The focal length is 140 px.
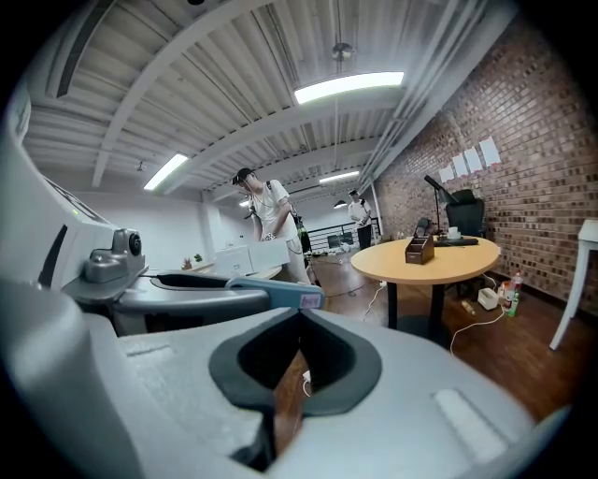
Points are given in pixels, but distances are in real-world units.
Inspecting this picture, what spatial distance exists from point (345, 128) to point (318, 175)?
2.565 meters

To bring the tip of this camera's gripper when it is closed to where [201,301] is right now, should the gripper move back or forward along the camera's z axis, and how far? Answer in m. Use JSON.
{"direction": "back", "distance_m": 0.033}

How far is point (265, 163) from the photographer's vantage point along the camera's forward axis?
11.662ft

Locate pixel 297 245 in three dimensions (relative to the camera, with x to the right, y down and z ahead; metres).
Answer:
(-0.042, 0.082, 1.456)

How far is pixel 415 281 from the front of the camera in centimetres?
48.3

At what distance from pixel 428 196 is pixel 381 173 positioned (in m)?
2.388

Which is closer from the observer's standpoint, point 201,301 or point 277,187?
point 201,301

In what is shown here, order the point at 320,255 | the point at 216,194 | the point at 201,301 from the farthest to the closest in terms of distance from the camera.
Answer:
the point at 320,255
the point at 216,194
the point at 201,301

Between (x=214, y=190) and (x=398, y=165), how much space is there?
18.332 ft

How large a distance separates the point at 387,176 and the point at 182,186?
20.415 ft

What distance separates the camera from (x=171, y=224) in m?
2.884

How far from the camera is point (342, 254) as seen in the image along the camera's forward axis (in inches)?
185.98

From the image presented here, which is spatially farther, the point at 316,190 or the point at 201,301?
the point at 316,190

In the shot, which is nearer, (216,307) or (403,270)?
(216,307)

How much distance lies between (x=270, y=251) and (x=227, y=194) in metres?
3.812

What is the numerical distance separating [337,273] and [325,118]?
3214mm

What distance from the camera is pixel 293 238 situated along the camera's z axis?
1440 millimetres

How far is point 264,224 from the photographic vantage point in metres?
1.495

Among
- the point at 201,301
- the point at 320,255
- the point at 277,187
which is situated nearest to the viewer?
the point at 201,301

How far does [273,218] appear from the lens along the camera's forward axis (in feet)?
4.785

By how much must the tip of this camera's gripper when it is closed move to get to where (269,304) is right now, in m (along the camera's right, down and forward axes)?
(-0.021, 0.006, 0.009)

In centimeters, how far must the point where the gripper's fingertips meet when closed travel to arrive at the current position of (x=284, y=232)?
133.1

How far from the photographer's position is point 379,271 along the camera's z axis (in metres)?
0.674

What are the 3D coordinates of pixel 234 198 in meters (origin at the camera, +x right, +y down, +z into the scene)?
(-2.768, -1.591, 5.345)

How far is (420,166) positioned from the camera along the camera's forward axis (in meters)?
2.183

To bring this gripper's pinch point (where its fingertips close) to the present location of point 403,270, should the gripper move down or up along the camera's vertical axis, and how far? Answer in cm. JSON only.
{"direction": "down", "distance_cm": 11.0}

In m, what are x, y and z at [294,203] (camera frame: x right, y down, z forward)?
(-0.280, -1.388, 5.623)
